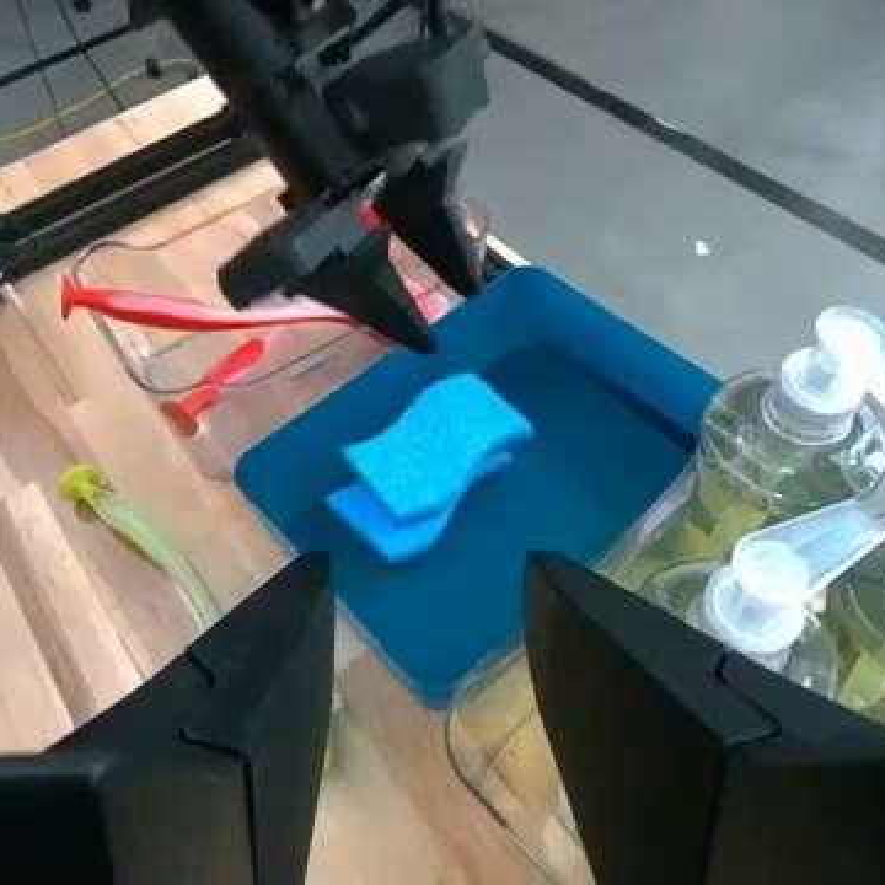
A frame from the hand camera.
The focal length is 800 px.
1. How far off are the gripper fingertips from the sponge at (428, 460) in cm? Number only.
38.1
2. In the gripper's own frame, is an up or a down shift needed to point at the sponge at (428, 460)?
down
